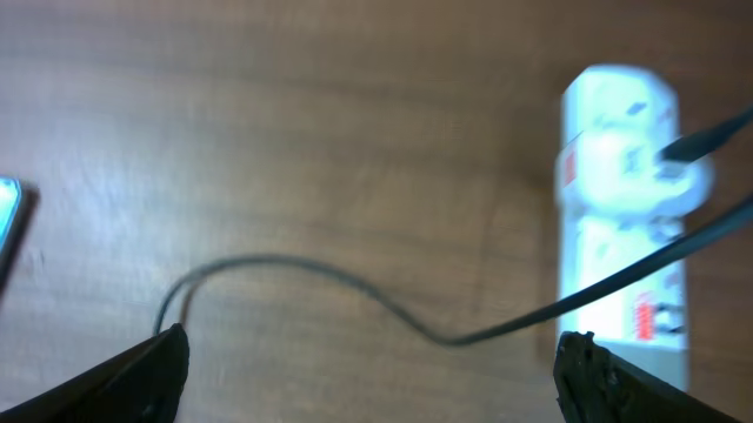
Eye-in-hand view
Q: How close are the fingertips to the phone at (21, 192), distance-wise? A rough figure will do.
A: approx. 30 cm
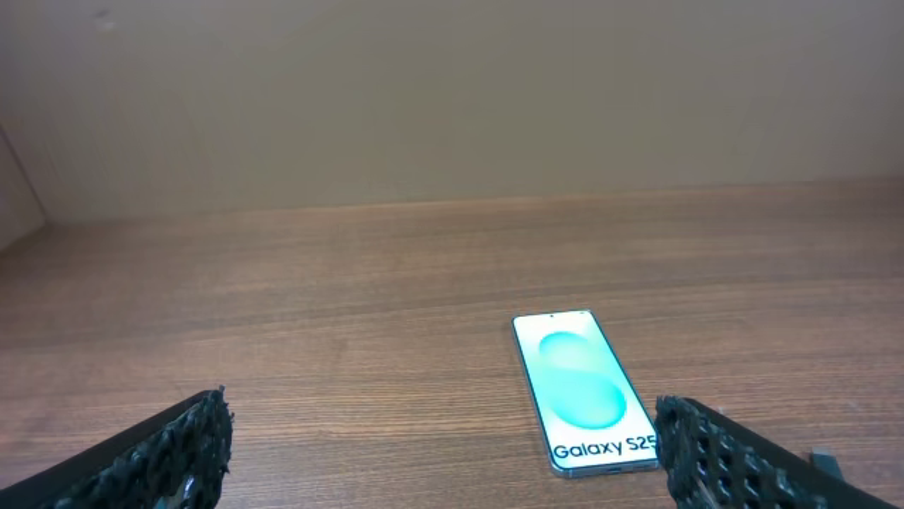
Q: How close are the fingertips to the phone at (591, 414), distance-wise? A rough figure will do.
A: approx. 23 cm
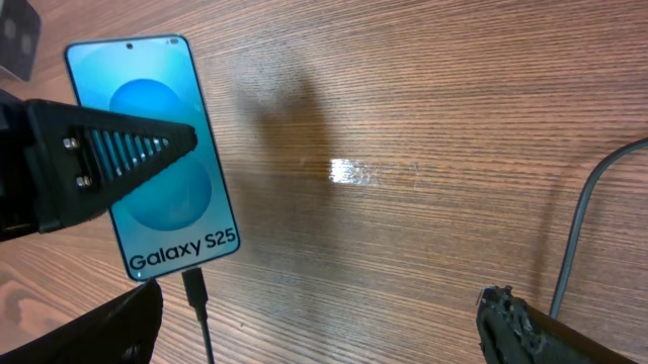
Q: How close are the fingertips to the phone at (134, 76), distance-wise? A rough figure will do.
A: approx. 17 cm
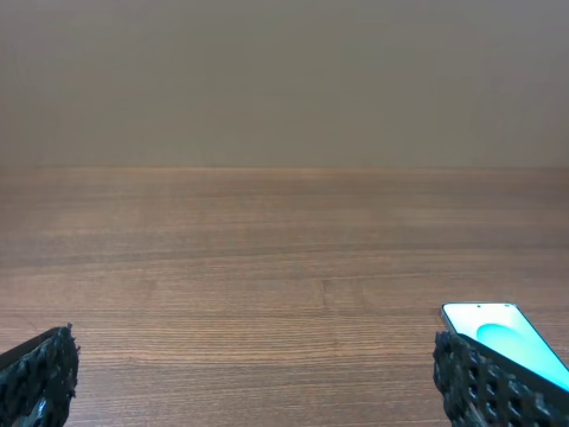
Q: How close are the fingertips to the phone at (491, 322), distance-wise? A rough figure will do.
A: approx. 31 cm
